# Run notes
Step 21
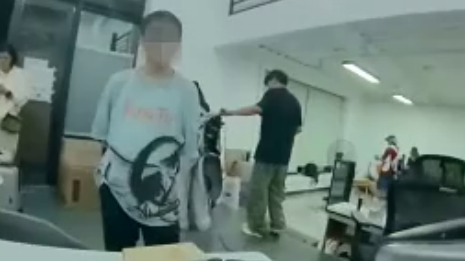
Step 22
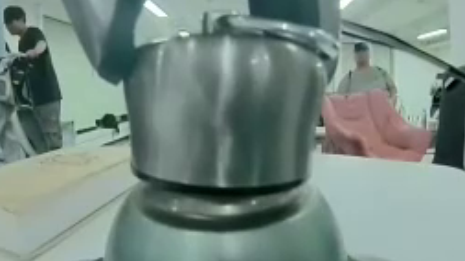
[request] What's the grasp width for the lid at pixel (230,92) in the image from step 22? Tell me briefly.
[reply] The lid at pixel (230,92) in the image from step 22 has a width of 0.053 meters.
